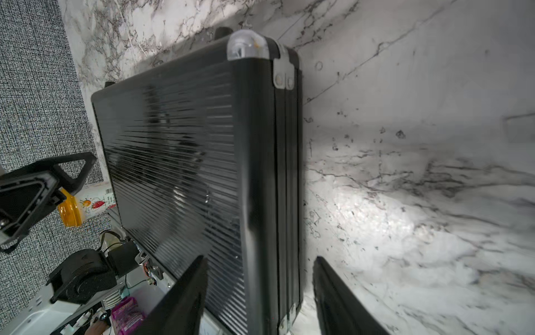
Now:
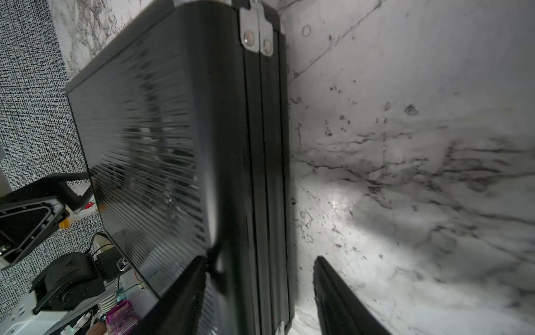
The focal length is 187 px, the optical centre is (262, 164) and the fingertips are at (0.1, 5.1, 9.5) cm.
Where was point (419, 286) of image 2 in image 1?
[406, 271]
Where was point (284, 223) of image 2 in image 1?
[297, 221]
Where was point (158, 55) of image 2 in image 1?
[204, 89]
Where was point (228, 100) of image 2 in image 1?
[264, 127]
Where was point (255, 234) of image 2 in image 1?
[278, 230]
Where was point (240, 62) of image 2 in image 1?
[272, 97]
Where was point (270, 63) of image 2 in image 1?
[292, 94]
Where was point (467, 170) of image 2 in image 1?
[441, 181]
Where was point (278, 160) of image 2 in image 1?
[295, 169]
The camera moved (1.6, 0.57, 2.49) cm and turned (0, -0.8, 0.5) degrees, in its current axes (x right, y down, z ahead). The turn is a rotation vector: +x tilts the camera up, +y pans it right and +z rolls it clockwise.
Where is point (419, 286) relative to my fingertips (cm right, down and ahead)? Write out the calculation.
In image 1: (406, 271)
Lens distortion: small
Without the rotation = (406, 271) rotated by (0, 0.8, -0.5) degrees = (411, 271)
Shift in y = 271 - 286 = -15 px
Pixels from centre = 271 - 164 = 107 px
Depth = (focal length * move down - pixels from centre * move ahead) / shift = (187 * 0.57 - 107 * 2.49) / (-15) = (106.59 - 266.43) / (-15) = -159.84 / (-15) = 10.7 cm
Right of the camera: about 9.0 cm
Down from the camera: about 6.6 cm
Offset = (right, down, depth) - fingertips = (9.0, 6.6, 10.7) - (0.1, 5.1, 9.5) = (8.9, 1.5, 1.2) cm
Would the fingertips close on that exact spot? no
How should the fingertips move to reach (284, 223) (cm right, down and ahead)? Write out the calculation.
In image 1: (297, 221)
Lens distortion: small
Without the rotation = (297, 221) rotated by (0, 0.8, -0.5) degrees = (300, 221)
Shift in x = 300 - 284 = 16 px
Pixels from centre = 300 - 262 = 38 px
Depth = (focal length * move right - pixels from centre * move ahead) / shift = (187 * 1.6 - 38 * 2.49) / 16 = (299.2 - 94.62) / 16 = 204.58 / 16 = 12.8 cm
Right of the camera: about 1.6 cm
Down from the camera: about 3.8 cm
Offset = (right, down, depth) - fingertips = (1.6, 3.8, 12.8) - (0.1, 5.1, 9.5) = (1.5, -1.3, 3.3) cm
Would the fingertips close on that exact spot? no
